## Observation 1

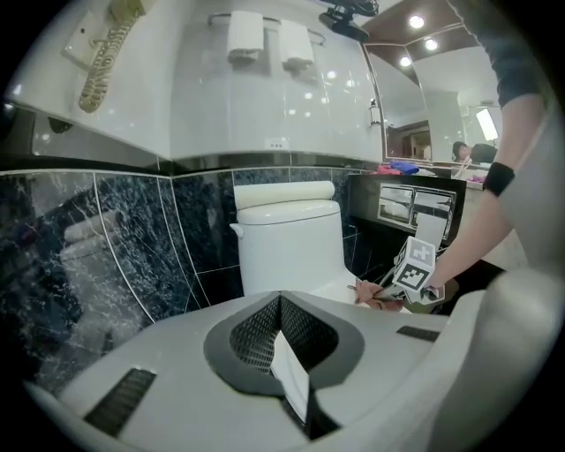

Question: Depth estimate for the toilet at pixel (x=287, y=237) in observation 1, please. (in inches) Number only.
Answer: 15.0

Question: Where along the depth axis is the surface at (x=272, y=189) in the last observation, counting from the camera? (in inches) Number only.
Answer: 18.6

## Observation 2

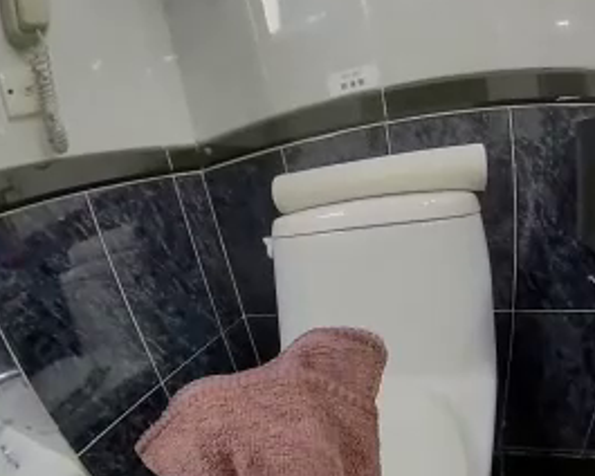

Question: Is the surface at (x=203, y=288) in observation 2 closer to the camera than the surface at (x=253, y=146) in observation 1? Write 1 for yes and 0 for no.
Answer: 0

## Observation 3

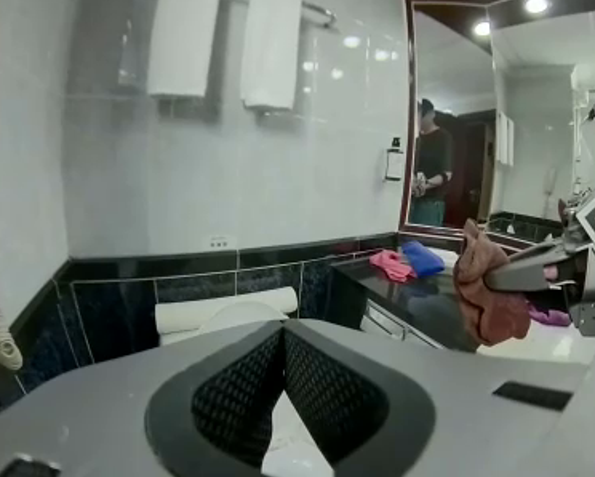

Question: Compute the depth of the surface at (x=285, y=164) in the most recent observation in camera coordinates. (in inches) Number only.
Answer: 26.9

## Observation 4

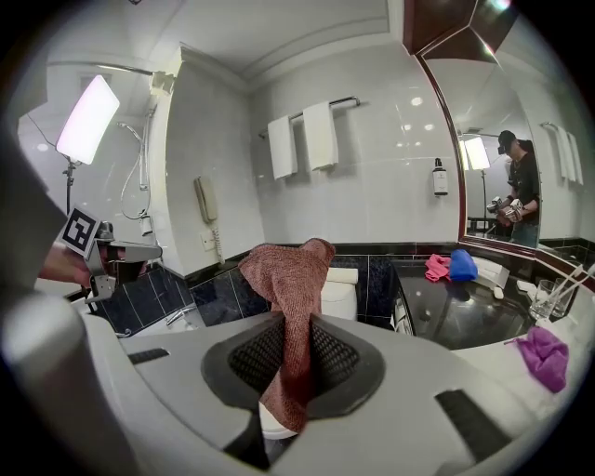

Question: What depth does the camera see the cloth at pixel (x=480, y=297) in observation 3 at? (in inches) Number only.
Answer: 9.8

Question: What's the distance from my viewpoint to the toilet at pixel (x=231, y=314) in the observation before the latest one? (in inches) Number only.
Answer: 20.8

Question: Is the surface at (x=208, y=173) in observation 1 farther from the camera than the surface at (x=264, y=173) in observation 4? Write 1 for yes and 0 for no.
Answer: 0

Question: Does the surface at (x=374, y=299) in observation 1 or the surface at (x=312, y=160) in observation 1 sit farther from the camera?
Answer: surface at (x=312, y=160) in observation 1

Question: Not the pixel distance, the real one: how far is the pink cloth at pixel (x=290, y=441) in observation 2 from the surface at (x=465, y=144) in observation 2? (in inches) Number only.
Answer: 26.1

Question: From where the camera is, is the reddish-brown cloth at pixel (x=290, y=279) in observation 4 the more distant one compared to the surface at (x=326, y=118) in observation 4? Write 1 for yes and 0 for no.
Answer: 0

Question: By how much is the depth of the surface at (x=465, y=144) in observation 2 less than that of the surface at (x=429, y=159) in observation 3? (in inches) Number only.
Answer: 12.2

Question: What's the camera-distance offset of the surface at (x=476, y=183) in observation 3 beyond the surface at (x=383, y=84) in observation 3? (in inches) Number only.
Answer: 5.0

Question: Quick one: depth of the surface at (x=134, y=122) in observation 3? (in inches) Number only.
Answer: 18.1

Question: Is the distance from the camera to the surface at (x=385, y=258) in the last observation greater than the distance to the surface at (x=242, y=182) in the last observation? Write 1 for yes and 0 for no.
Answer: 0

